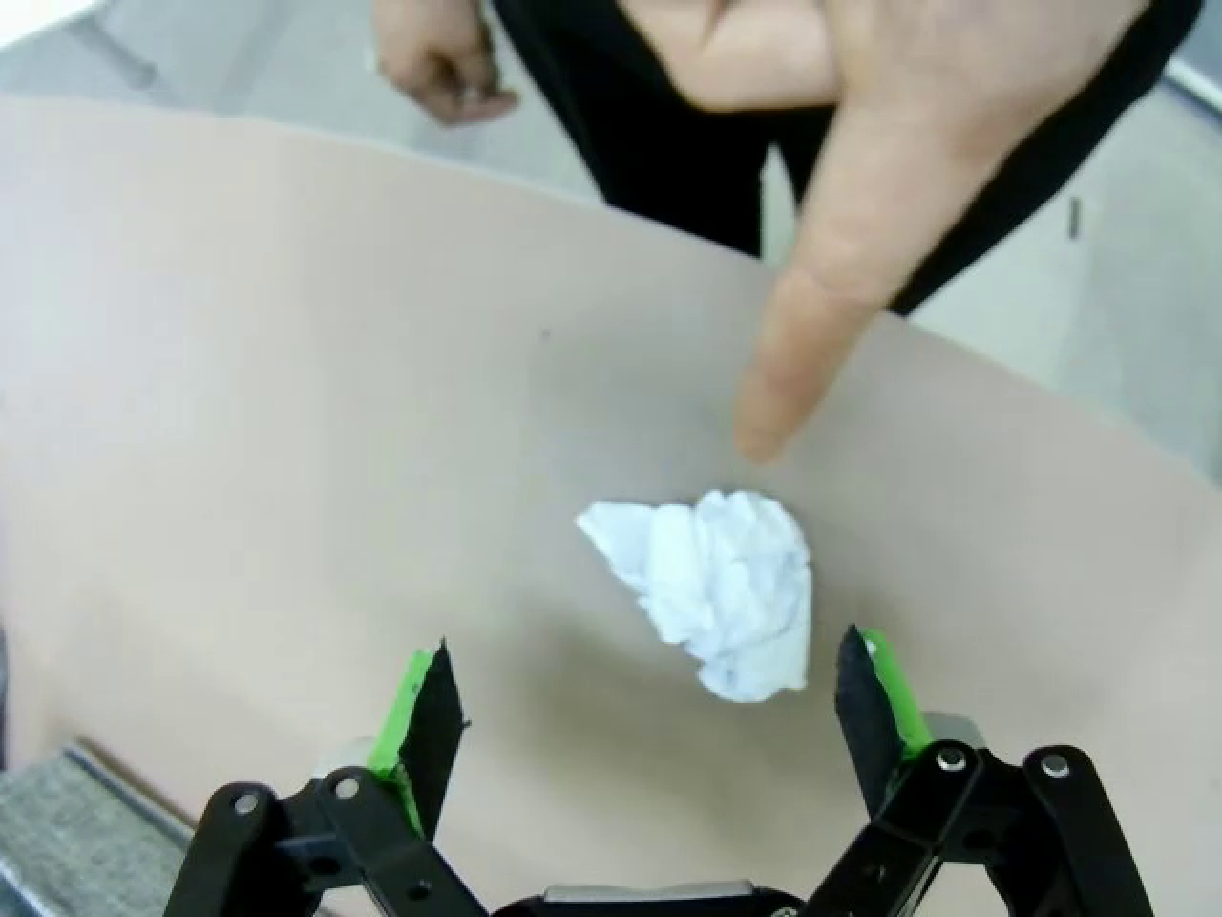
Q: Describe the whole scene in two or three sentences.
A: A crumpled white piece of paper or tissue lies on a pale tabletop, with a person's finger pointing down towards it. The black jaws of a gripper with green and black tips reach in from the bottom edge, and a grey fabric-like item is at the lower left. The person pointing wears black clothing on their legs and stands beyond the table edge.
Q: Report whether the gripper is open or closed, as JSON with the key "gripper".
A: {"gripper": "open"}
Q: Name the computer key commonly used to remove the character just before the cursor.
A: The Backspace key
Q: What's the minimum gripper opening that fits around the wad at (711,591), in centimetres?
A: about 4.6 centimeters
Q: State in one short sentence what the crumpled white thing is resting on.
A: It is resting on the pale tabletop.
